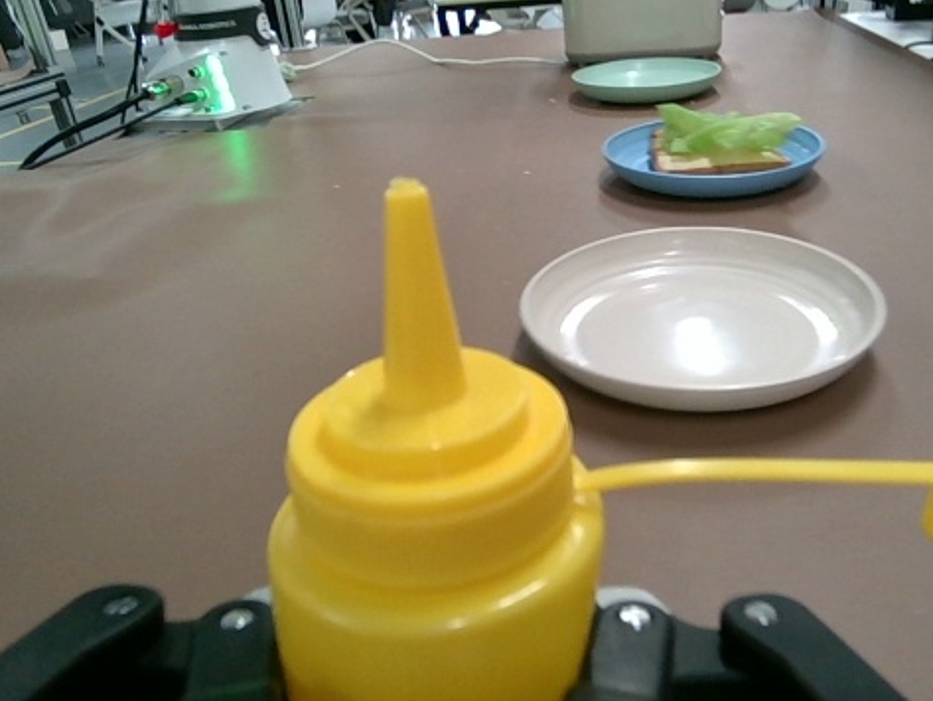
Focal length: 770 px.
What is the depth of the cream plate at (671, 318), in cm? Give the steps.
Physical size: about 19.2 cm
Edge pixels: (521, 318), (884, 318)
Size in pixels = 884 - 521 = 363 px
Depth = focal length * physical size / size in pixels = 770 * 19.2 / 363 = 40.7 cm
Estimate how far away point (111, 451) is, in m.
0.387
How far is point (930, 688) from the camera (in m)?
0.237
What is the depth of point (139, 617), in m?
0.101
